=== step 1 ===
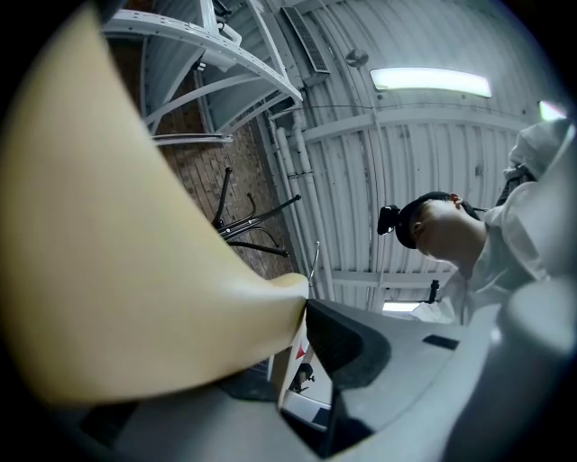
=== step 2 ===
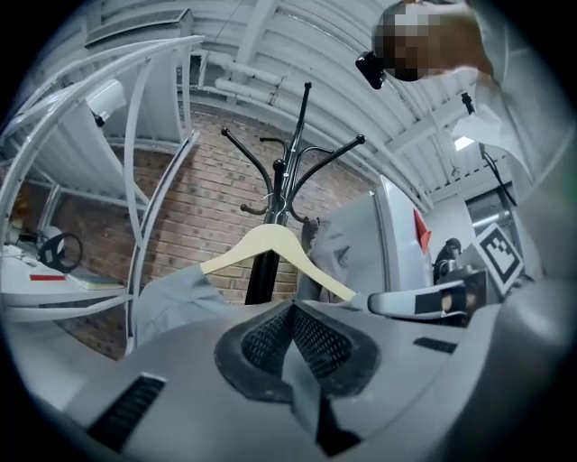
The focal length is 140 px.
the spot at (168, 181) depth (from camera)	0.57 meters
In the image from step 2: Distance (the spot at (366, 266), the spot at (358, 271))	0.04 meters
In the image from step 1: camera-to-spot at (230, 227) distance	0.43 meters
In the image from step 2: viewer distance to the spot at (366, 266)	0.41 meters
